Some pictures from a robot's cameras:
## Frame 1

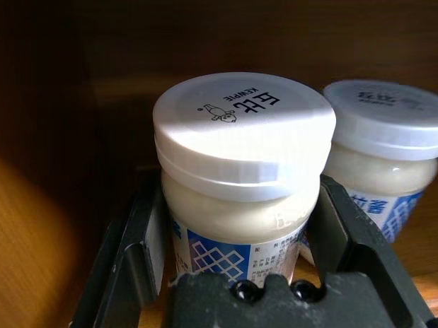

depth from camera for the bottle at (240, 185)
6.4 centimetres
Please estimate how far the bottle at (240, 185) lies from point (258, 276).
3.8 centimetres
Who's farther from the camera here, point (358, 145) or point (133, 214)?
point (358, 145)
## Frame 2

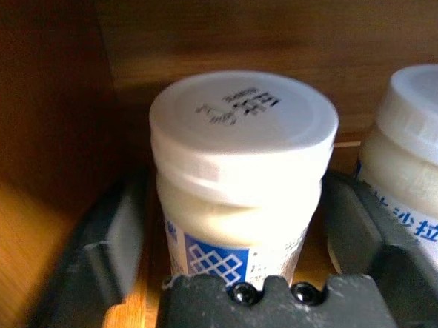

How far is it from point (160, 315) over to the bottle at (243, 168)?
3.6 centimetres
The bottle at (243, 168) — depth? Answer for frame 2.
6.5 centimetres
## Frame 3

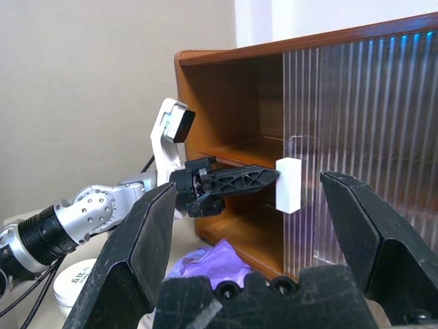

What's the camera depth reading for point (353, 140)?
24.4 centimetres
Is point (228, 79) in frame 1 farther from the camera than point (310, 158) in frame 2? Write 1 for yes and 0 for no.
1
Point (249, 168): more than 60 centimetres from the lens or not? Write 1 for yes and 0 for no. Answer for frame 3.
0
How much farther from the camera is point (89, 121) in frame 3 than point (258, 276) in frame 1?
67.9 centimetres
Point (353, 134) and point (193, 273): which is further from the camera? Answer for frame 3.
point (193, 273)
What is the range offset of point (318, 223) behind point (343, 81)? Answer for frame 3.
3.9 centimetres
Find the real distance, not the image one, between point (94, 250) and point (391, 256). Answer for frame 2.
7.3 centimetres
